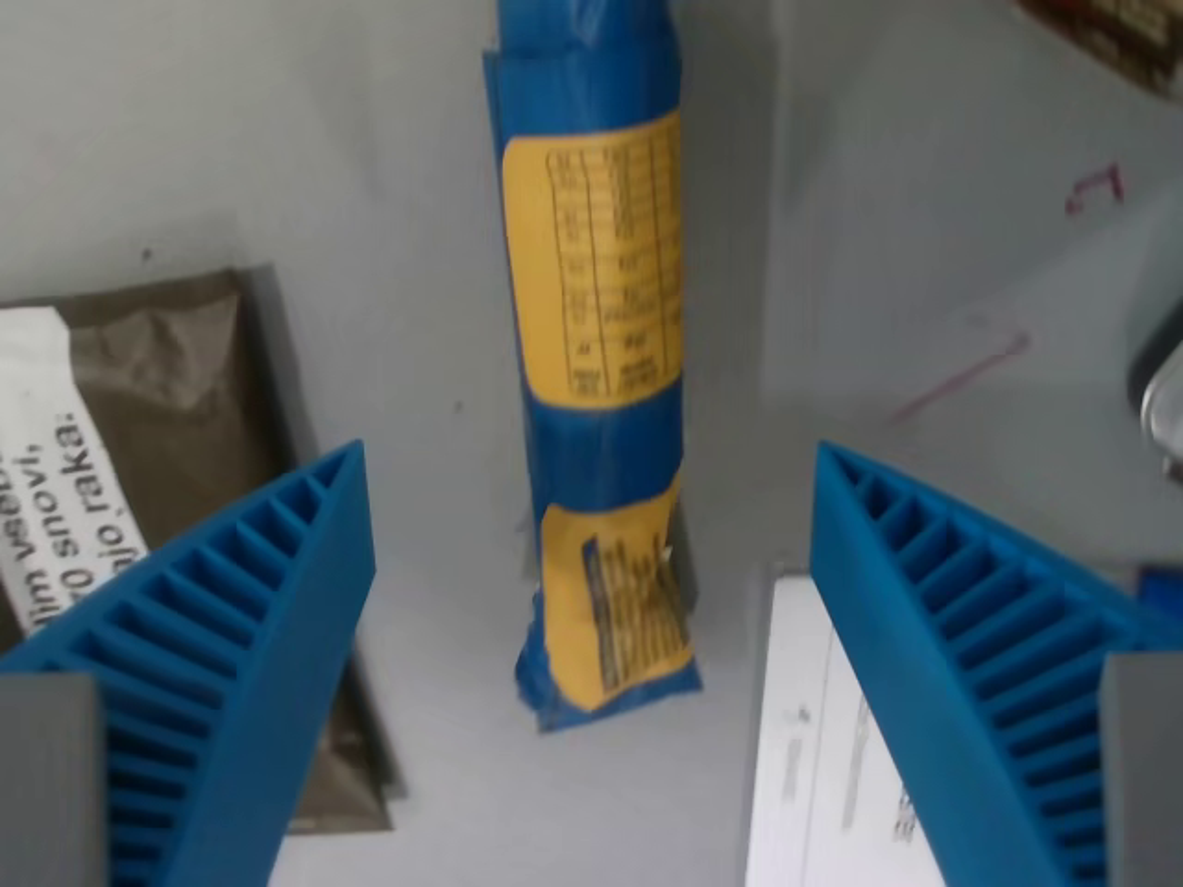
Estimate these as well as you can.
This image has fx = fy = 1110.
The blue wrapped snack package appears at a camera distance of nineteen centimetres.
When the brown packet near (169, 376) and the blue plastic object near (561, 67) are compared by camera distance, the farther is the brown packet.
